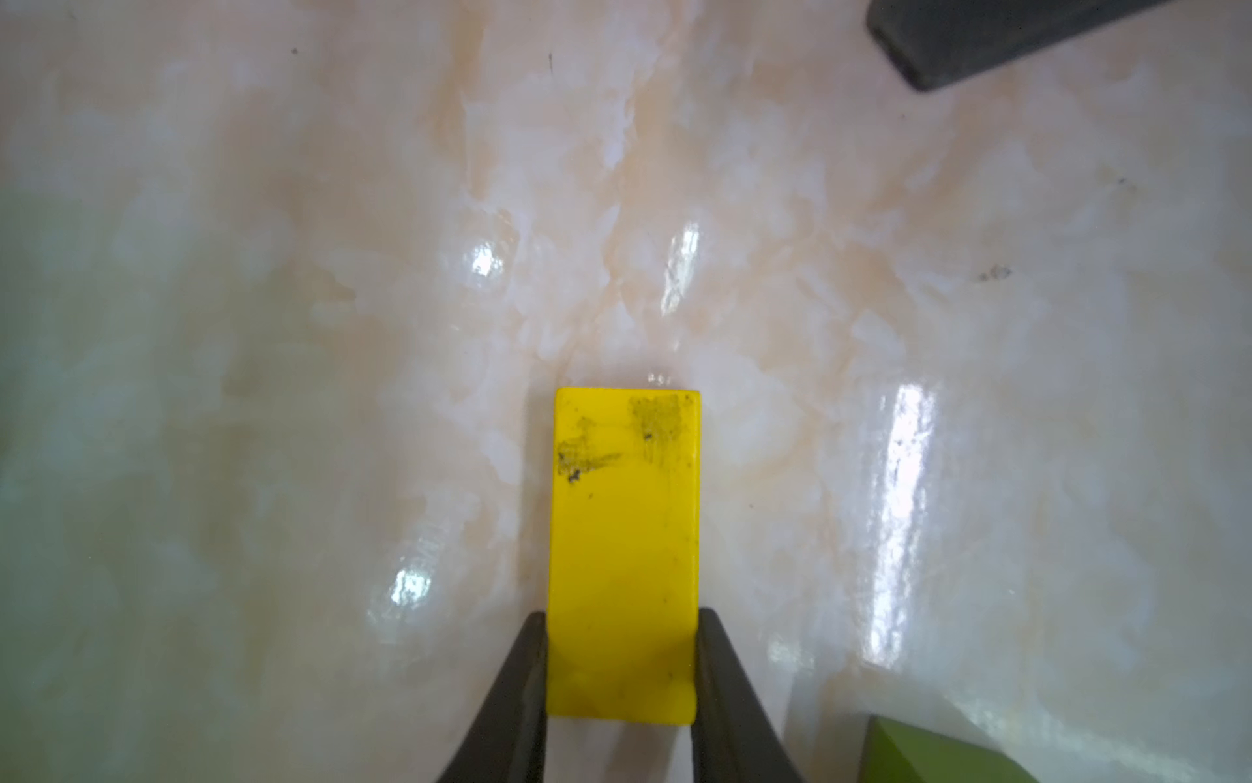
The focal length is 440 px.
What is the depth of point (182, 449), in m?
0.11
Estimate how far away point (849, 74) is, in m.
0.11
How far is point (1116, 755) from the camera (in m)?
0.09
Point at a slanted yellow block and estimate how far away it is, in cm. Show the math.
Location: (623, 577)
Edges: (551, 554), (698, 557)
Size in pixels = √((698 − 551)² + (557 − 554)²) = 147 px
True size ≈ 2.9 cm
Depth = focal length × true size ÷ size in pixels = 440 × 2.9 ÷ 147 = 8.7 cm
